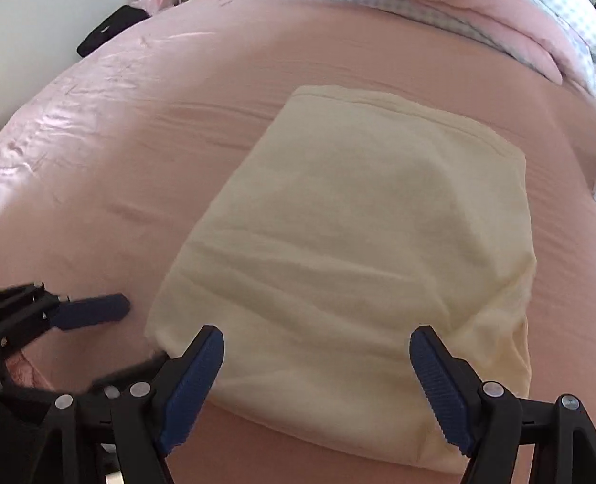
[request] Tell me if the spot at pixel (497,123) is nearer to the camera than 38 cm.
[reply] Yes
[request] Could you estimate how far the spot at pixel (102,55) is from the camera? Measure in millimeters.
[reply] Approximately 533 mm
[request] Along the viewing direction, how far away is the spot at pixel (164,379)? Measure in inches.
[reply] Approximately 2.9 in
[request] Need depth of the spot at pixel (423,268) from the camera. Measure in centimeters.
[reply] Approximately 15.7 cm
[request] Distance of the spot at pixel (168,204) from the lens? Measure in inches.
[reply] Approximately 8.7 in
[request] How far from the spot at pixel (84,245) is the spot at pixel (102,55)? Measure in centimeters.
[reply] Approximately 67.8 cm
